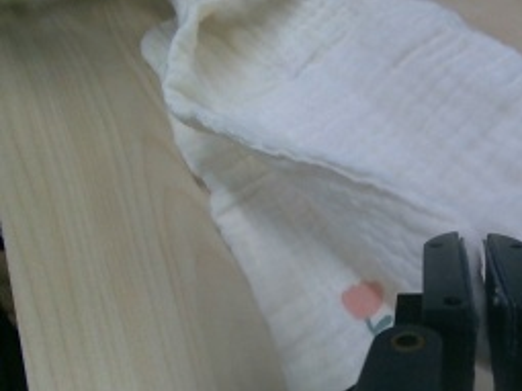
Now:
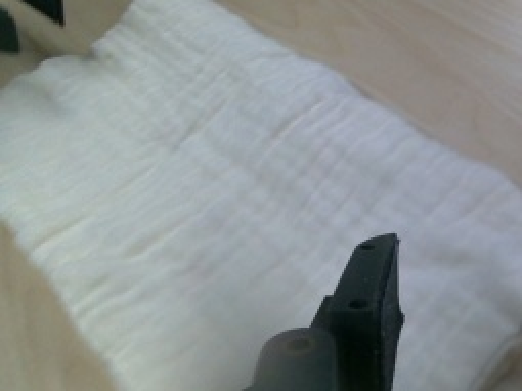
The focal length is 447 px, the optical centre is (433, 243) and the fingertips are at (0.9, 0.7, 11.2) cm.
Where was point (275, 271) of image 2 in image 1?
[392, 183]
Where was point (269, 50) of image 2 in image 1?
out of view
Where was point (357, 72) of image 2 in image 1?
[471, 13]
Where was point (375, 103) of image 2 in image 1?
[493, 38]
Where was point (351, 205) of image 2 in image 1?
[467, 129]
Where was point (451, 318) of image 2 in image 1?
out of view
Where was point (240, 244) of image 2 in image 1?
[359, 160]
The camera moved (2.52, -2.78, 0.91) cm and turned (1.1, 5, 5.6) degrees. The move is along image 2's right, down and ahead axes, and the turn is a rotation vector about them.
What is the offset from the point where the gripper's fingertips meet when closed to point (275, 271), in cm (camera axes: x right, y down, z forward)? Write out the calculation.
Same point in image 1: (392, 183)
Lens distortion: small
Without the rotation = (392, 183) rotated by (-1.1, -5, -5.6) degrees = (347, 197)
Shift in y = 197 − 271 = -74 px
Pixels from centre = 197 − 243 = -46 px
Depth = (focal length × move down − pixels from centre × move ahead) / shift = (447 × (-2.78) − (-46) × 0.91) / (-74) = (-1242.66 − (-41.86)) / (-74) = -1200.8 / (-74) = 16.2 cm
Right of the camera = (x − centre x) × depth / focal length = (275 − 433) × 16.2 / 447 = -5.7 cm
Down from the camera = (y − centre y) × depth / focal length = (271 − 243) × 16.2 / 447 = 1.0 cm
From the fingertips = (right, down, depth) − fingertips = (-5.7, 1.0, 16.2) − (0.9, 0.7, 11.2) = (-6.6, 0.3, 5.0) cm
If I closed now, would that point be between the fingertips? no
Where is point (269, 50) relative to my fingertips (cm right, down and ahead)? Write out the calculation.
Same point in image 1: out of view, so can't triangulate
Depth ≈ 23.1 cm
Right of the camera ≈ -8.6 cm
Down from the camera ≈ -10.1 cm
From the fingertips = (right, down, depth) − fingertips = (-8.6, -10.1, 23.1) − (0.9, 0.7, 11.2) = (-9.5, -10.8, 11.9) cm
If I closed now, would that point be between the fingertips? no
